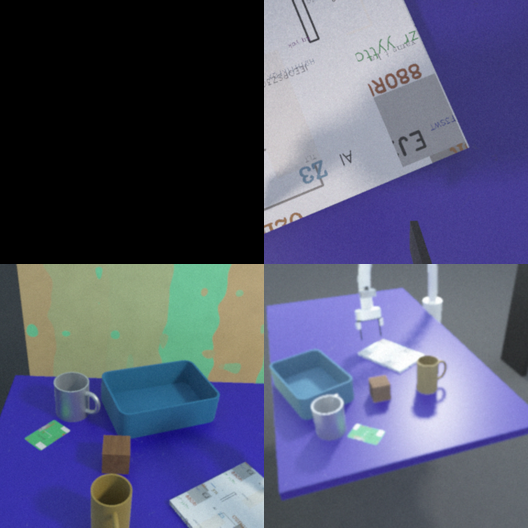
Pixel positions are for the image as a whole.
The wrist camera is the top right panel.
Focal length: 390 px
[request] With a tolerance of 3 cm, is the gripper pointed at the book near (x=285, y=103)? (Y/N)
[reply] N.
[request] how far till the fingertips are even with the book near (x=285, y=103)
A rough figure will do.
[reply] 4 cm.
